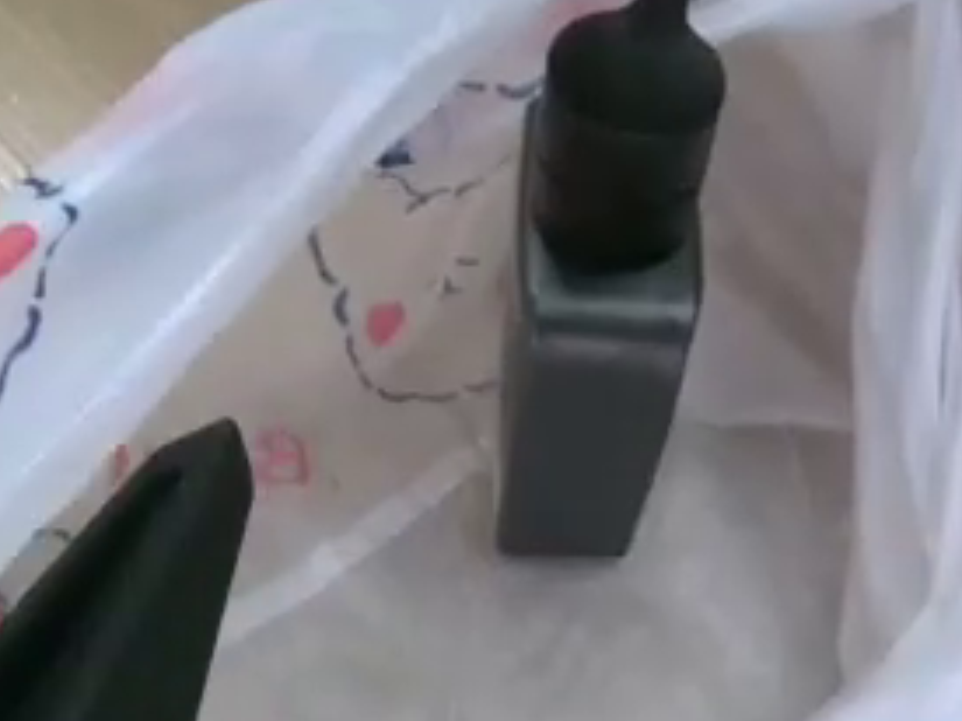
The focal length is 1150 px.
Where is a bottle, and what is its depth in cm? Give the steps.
Pixel: (610, 274)
Edges: (520, 252), (701, 273)
Size in the image = √((701 - 520)² + (273 - 252)²) = 182 px
Actual size ≈ 3.4 cm
Depth = focal length × actual size / size in the image = 1150 × 3.4 / 182 = 21.5 cm
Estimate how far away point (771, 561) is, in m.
0.29
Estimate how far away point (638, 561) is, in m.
0.29
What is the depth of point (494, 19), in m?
0.21
